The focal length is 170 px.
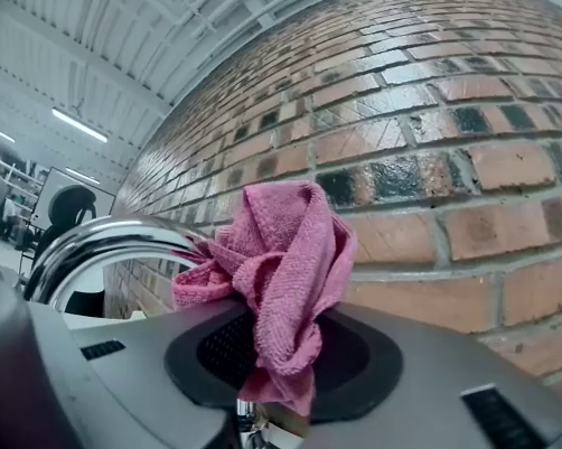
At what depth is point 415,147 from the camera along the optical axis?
0.461 feet

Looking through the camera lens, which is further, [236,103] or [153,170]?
[153,170]

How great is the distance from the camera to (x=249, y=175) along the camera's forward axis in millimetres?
278

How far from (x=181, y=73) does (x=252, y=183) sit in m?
2.179

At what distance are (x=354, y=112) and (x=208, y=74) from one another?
4.844 ft

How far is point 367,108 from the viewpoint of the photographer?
184 mm

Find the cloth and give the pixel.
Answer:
(281,253)

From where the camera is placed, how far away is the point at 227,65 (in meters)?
0.739

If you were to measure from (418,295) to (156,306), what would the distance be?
524 mm

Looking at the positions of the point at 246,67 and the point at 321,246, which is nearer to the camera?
the point at 321,246

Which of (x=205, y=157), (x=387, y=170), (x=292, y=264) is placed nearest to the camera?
(x=292, y=264)

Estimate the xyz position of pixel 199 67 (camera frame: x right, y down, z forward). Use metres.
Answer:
(-0.724, -1.342, 1.042)

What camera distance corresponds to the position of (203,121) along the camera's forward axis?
540mm

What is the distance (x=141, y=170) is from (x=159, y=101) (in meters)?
1.271

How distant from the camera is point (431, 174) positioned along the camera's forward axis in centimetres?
12.7

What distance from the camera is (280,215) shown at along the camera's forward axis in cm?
9.1

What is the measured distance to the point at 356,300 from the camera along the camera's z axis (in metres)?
0.142

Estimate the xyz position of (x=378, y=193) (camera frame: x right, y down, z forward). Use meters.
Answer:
(0.100, -0.031, 0.155)
